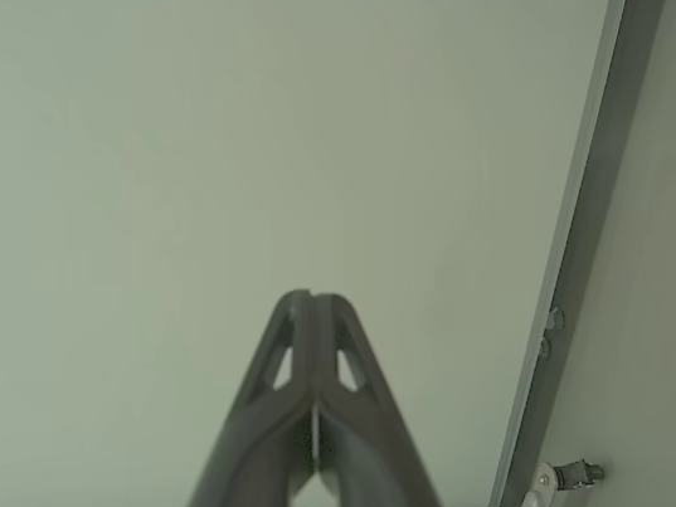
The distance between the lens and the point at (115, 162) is 71.8 centimetres.
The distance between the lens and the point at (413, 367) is 91.4 centimetres.
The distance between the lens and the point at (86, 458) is 91.2 centimetres.
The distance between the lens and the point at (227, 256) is 79.2 centimetres.
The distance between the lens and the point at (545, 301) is 89.1 centimetres.
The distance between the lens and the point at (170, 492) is 96.4 centimetres.
